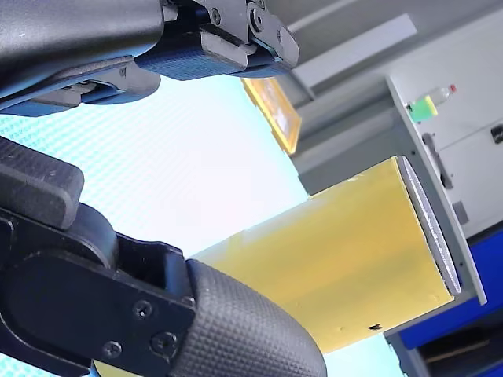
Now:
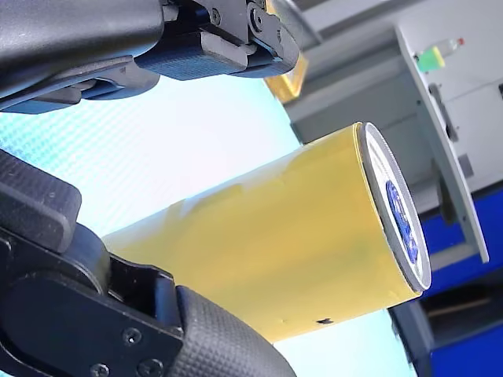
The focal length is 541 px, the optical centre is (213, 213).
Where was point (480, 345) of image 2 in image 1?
out of view
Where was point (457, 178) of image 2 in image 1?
[454, 225]
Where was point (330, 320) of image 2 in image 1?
[379, 326]
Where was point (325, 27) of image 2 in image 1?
[318, 82]
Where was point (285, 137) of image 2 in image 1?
[296, 188]
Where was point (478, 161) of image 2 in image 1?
[473, 207]
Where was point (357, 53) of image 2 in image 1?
[350, 107]
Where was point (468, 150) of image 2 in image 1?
[462, 197]
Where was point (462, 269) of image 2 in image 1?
[460, 315]
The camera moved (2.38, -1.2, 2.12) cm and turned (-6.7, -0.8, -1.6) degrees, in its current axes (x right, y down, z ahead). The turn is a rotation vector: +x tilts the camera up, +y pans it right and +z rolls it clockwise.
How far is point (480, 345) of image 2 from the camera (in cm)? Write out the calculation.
Same point in image 1: out of view, so can't triangulate
Depth ≈ 257.6 cm
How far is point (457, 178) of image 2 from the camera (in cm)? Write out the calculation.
Same point in image 1: (454, 225)
Lens distortion: too large to triangulate
Depth ≈ 157.5 cm
